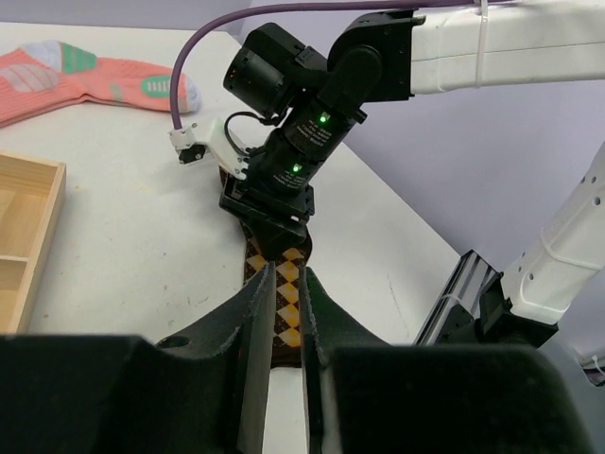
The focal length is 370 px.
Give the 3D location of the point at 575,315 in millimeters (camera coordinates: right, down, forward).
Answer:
(512, 160, 683)

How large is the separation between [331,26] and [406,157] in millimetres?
300

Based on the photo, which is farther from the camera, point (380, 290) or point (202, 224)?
point (380, 290)

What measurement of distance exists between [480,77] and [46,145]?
0.445 m

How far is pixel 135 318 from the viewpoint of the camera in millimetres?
347

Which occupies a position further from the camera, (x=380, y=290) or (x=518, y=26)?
(x=380, y=290)

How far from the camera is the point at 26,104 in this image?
1.378 feet

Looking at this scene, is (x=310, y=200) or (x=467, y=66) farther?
(x=310, y=200)

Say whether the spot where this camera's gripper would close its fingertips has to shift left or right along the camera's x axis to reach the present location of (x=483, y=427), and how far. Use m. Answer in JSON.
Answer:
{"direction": "right", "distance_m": 0.020}

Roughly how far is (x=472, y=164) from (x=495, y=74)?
443mm

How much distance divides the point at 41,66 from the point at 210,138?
0.921ft

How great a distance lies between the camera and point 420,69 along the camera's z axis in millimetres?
276

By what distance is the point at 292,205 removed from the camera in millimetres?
384

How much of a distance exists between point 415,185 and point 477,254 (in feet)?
0.615

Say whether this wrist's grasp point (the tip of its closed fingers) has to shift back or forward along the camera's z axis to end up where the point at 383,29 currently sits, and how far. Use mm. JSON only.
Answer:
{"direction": "forward", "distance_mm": 117}

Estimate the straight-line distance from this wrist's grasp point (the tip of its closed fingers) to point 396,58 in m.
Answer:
0.207

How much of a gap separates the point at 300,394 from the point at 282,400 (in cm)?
2.2

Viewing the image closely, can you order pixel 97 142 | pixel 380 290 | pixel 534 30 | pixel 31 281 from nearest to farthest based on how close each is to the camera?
pixel 534 30
pixel 31 281
pixel 97 142
pixel 380 290

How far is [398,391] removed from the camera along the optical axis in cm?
3.1

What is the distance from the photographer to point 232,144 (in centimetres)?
38.3

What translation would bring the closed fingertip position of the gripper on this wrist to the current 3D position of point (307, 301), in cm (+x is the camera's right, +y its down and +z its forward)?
(0.8, 0.2, -4.6)

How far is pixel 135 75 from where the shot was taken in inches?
21.15

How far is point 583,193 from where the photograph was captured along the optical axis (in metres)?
0.336

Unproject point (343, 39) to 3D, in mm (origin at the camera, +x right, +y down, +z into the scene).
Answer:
(32, -144, 278)

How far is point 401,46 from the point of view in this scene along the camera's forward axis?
0.269 metres

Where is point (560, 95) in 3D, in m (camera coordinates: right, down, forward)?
(0.402, -0.209, 0.568)

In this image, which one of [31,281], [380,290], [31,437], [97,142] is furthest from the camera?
[380,290]
